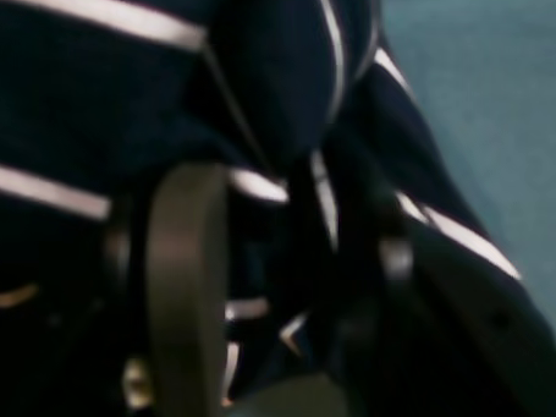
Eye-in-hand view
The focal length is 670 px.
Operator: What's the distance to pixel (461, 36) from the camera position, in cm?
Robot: Roughly 19.0 cm from the viewpoint.
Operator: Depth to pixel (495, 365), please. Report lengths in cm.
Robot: Depth: 6.9 cm.
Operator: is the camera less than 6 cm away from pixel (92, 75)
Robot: no
